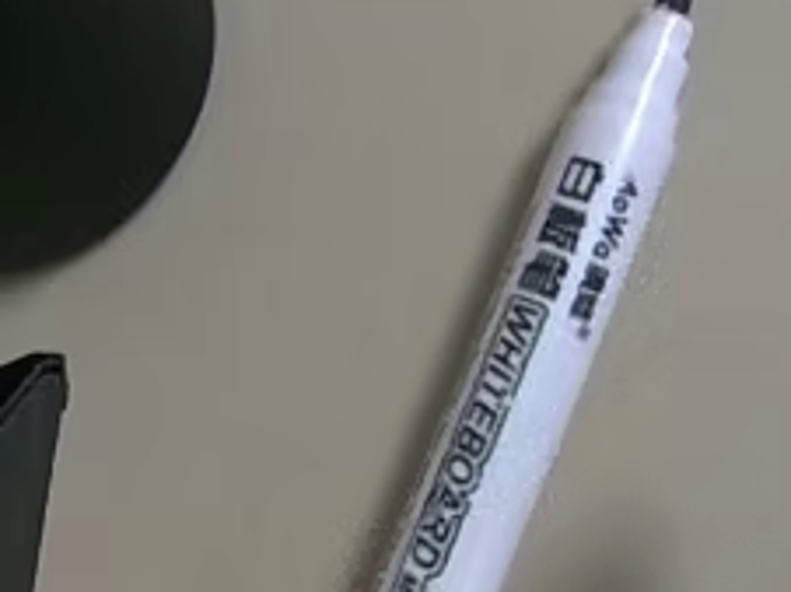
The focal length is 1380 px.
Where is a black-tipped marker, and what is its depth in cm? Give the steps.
Position in the image: (484, 464)
Edges: (441, 422), (551, 467)
Span in the image = √((551 - 441)² + (467 - 422)²) = 119 px
Physical span ≈ 1.4 cm
Distance = focal length × physical span / span in the image = 1380 × 1.4 / 119 = 16.2 cm
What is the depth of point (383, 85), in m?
0.178
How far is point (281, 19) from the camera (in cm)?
18.4
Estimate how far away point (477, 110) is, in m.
0.174
